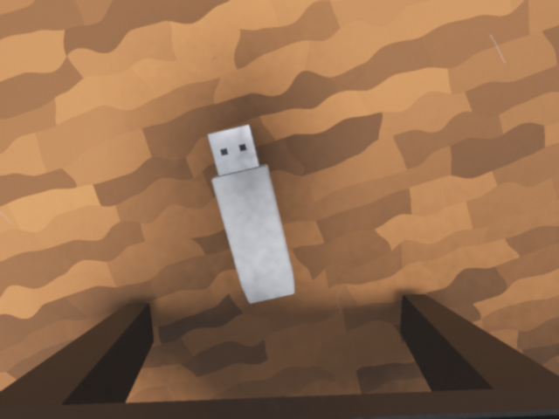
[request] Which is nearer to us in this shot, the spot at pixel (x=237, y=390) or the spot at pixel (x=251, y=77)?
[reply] spot at pixel (x=251, y=77)
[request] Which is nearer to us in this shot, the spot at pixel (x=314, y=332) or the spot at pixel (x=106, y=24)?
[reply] spot at pixel (x=106, y=24)
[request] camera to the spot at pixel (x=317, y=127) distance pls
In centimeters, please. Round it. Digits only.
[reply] 10
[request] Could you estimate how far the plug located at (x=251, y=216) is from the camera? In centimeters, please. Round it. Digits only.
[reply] 10
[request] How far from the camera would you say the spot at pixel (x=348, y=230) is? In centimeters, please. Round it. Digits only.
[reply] 11
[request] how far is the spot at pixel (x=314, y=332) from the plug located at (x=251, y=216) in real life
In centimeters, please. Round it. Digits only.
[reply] 5
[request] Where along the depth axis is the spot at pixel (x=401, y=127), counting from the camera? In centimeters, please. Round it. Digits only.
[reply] 10
